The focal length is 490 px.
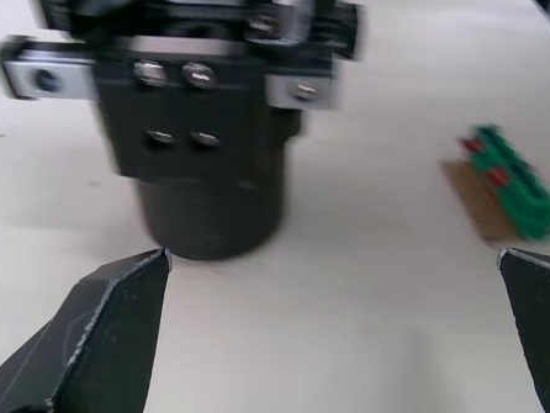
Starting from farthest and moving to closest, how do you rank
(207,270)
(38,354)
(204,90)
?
1. (207,270)
2. (204,90)
3. (38,354)

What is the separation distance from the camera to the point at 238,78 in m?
0.106

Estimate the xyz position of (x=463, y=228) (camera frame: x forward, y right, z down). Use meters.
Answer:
(0.156, 0.061, 0.007)

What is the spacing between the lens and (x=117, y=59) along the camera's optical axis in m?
0.106

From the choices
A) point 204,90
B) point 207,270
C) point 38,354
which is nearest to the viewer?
point 38,354

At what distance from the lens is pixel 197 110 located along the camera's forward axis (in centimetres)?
11.0

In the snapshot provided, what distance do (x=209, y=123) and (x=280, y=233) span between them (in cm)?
5.4

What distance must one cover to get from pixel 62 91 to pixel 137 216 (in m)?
0.056

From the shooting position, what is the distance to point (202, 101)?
0.109 meters

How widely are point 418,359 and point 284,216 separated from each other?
63 mm

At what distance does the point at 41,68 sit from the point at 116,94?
0.018 m

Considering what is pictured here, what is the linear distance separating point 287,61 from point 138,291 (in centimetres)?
5.8

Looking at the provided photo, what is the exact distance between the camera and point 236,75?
105mm

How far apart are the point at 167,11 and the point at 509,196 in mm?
120

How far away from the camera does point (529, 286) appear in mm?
87

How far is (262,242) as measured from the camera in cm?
15.4

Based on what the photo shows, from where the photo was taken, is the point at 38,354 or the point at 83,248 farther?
the point at 83,248

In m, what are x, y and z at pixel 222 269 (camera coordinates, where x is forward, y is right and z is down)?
(0.145, -0.016, 0.019)

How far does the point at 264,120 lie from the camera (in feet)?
0.377

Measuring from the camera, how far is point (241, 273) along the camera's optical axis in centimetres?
14.4

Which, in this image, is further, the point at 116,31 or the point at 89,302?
the point at 116,31

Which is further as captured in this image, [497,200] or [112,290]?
[497,200]

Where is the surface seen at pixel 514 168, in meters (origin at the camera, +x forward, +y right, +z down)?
(0.161, 0.081, -0.013)
